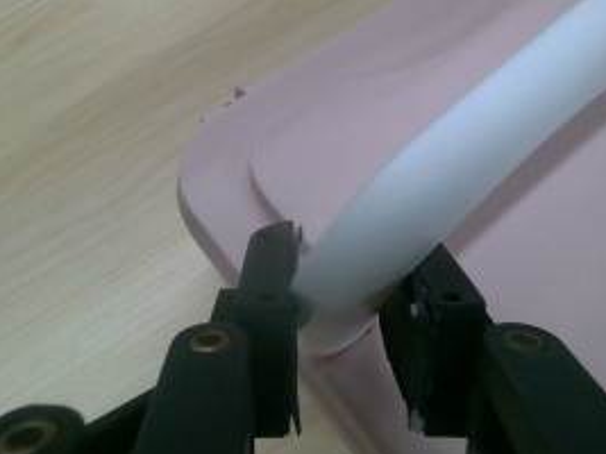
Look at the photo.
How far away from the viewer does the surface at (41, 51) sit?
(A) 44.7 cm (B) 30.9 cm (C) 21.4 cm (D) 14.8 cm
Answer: B
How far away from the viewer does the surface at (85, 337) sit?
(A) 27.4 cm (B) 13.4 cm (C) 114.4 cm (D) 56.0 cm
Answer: A
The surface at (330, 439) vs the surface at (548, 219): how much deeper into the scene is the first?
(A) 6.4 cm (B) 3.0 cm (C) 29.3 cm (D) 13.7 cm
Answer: D
